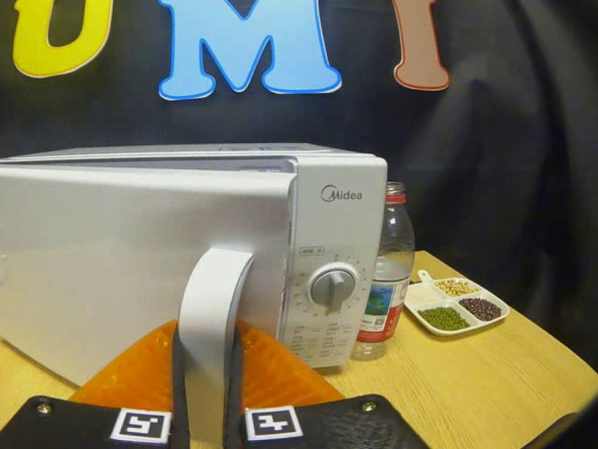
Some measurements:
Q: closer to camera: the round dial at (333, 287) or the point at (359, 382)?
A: round dial at (333, 287)
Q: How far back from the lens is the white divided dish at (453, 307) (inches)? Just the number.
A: 16.7
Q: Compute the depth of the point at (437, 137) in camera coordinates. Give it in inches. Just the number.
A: 24.1
